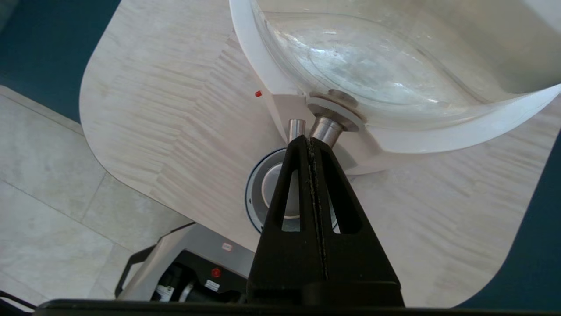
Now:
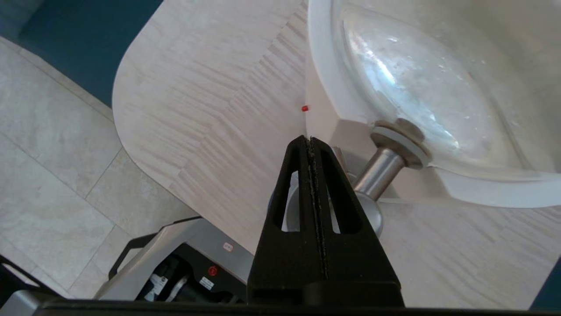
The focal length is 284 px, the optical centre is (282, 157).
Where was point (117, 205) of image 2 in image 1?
[113, 223]
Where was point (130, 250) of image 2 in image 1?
[132, 265]
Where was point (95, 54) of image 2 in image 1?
[63, 75]
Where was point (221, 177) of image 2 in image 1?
[198, 176]
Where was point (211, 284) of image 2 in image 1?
[217, 286]
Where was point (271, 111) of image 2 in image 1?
[237, 103]
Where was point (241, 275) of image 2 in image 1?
[245, 273]
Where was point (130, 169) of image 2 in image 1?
[121, 186]
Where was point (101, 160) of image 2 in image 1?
[90, 181]
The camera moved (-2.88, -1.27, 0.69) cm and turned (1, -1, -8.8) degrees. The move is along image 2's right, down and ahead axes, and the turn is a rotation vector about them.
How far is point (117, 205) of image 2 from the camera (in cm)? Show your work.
Match in image 1: (113, 223)
Lens distortion: small
Corrected for the turn = (113, 223) rotated by (-1, 1, 8.8) degrees = (111, 201)
Parallax in x = 111 - 117 = -6 px, too small to triangulate
Depth ≈ 118.0 cm
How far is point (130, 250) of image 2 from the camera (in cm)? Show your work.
Match in image 1: (132, 265)
Lens distortion: small
Corrected for the turn = (132, 265) rotated by (-1, 1, 8.8) degrees = (122, 246)
Parallax in x = 122 - 130 = -8 px, too small to triangulate
Depth ≈ 93.6 cm
